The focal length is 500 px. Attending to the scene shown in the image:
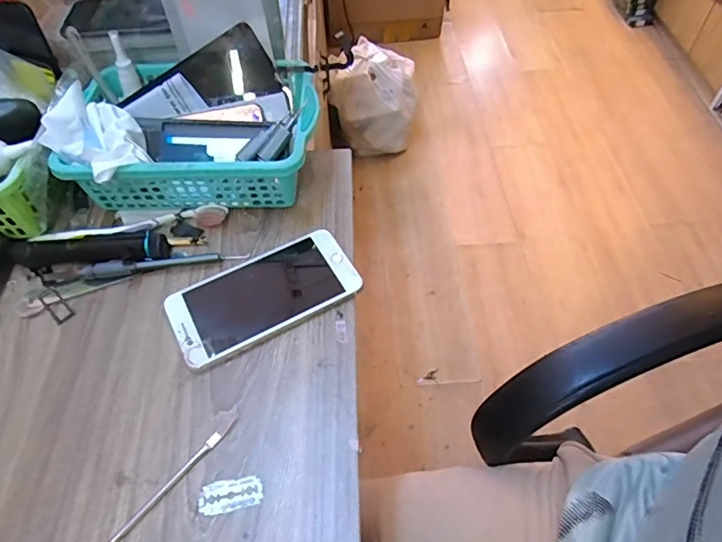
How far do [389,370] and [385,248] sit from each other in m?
0.36

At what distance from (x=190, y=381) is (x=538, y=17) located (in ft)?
7.34

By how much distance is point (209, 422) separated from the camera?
36.2 cm

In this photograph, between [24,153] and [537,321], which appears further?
[537,321]

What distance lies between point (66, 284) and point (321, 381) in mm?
243

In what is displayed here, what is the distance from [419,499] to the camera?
46.6cm

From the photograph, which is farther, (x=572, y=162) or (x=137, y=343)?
(x=572, y=162)

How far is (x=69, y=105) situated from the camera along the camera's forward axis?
435 millimetres

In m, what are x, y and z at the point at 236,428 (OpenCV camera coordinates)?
(-0.090, 0.114, 0.360)

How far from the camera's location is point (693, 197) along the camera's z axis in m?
1.43

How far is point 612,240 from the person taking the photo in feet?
4.49

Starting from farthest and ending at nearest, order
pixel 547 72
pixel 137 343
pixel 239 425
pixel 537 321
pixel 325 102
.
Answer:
pixel 547 72, pixel 325 102, pixel 537 321, pixel 137 343, pixel 239 425

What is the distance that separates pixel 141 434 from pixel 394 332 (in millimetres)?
901

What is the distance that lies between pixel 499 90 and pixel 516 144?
0.32 metres

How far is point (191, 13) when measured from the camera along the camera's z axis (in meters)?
0.47

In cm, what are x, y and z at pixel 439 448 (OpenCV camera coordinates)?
(16.9, 38.4, 107.0)

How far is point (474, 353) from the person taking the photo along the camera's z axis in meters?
1.18

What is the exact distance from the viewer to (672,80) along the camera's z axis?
174.5 centimetres

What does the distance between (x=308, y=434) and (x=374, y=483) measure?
22.0cm

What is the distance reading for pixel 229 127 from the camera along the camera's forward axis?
1.567 feet

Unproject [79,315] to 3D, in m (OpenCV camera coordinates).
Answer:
(-0.237, 0.037, 0.417)

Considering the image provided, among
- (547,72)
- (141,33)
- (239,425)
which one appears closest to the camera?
(239,425)

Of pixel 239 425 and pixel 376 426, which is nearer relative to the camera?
pixel 239 425
